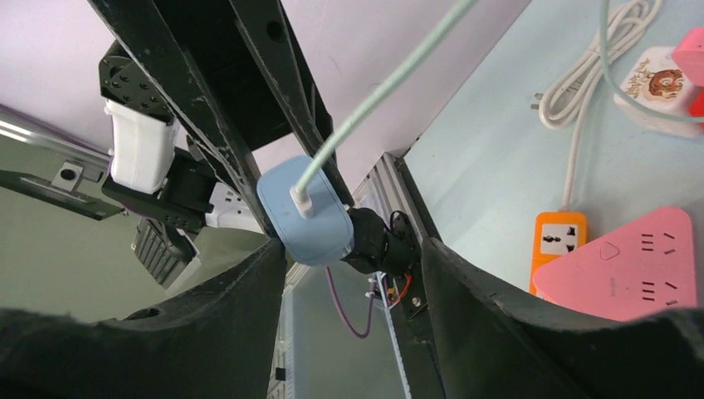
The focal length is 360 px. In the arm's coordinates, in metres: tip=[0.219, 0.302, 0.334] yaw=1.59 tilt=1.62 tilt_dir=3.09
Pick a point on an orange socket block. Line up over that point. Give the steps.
Orange socket block: at (560, 226)
Where the gripper would land: (353, 242)
Offset right in the picture ≈ -0.008 m (measured in the arm's xy plane; from this camera angle, the point appears right of the landing spot)
Offset up in the picture ≈ 0.151 m
Picture right, in the arm's axes = (cos(yaw), sin(yaw)) = (cos(1.59), sin(1.59)) = (-0.019, 1.000)
Picture up, in the arm's axes = (-sin(yaw), cos(yaw)) = (-1.000, -0.019)
Move = offset right × picture right + offset up × picture up = -0.008 × (-0.019, 1.000) + 0.151 × (-1.000, -0.019) = (-0.151, -0.011) m
New position = tip + move = (0.219, 0.302) + (-0.151, -0.011) = (0.068, 0.291) m
Length of the move = √((-0.151)² + (-0.011)²) = 0.151 m
Already lined up (within 0.02 m)? 0.151 ≥ 0.02, so no
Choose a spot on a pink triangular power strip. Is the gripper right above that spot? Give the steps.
Pink triangular power strip: at (624, 278)
Where the gripper would land: (353, 242)
Offset right in the picture ≈ 0.020 m
Offset up in the picture ≈ 0.072 m (measured in the arm's xy plane; from this camera angle, the point appears below the landing spot)
Picture right, in the arm's axes = (cos(yaw), sin(yaw)) = (cos(1.59), sin(1.59)) = (-0.019, 1.000)
Picture up, in the arm's axes = (-sin(yaw), cos(yaw)) = (-1.000, -0.019)
Move = offset right × picture right + offset up × picture up = 0.020 × (-0.019, 1.000) + 0.072 × (-1.000, -0.019) = (-0.072, 0.019) m
New position = tip + move = (0.219, 0.302) + (-0.072, 0.019) = (0.147, 0.321) m
Length of the move = √((-0.072)² + 0.019²) = 0.074 m
Lined up (within 0.02 m)? 0.074 ≥ 0.02, so no
